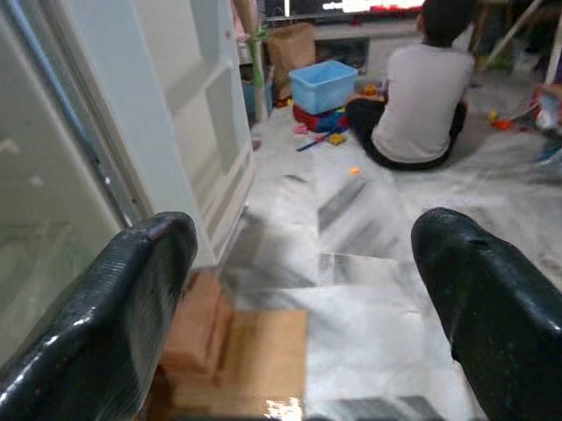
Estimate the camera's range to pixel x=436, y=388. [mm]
About 827mm

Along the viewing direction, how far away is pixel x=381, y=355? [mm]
About 892mm

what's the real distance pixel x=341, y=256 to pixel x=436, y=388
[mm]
About 446mm

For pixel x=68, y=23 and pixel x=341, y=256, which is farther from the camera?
Pixel x=341, y=256

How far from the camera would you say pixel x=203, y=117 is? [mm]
About 747mm

